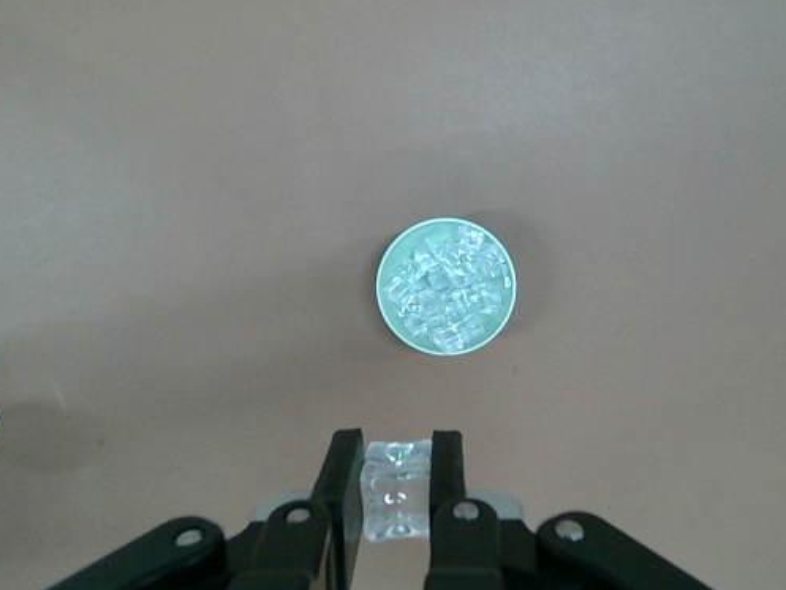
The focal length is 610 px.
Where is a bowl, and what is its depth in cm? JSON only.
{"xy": [448, 287], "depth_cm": 59.4}
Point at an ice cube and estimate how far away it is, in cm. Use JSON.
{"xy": [394, 502], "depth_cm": 15.2}
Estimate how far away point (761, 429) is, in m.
0.649
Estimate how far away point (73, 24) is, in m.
0.610
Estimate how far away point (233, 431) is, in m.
0.664
